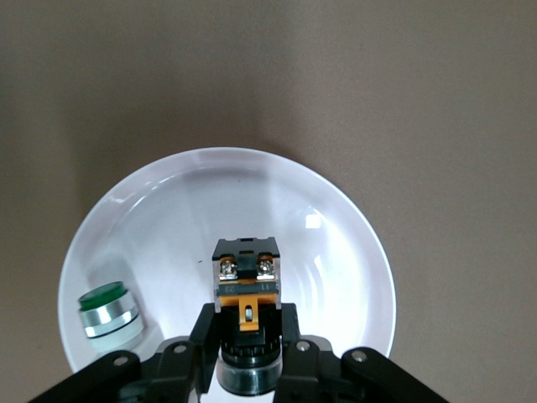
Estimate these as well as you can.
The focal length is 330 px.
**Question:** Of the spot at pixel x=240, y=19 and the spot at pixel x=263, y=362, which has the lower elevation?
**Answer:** the spot at pixel x=240, y=19

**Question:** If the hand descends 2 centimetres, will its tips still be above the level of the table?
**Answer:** yes

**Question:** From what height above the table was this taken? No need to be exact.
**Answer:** 19 centimetres

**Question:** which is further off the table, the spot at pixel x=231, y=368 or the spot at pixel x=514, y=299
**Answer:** the spot at pixel x=231, y=368

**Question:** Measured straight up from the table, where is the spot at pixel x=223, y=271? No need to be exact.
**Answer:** 6 centimetres

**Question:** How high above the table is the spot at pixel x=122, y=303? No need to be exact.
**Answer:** 2 centimetres

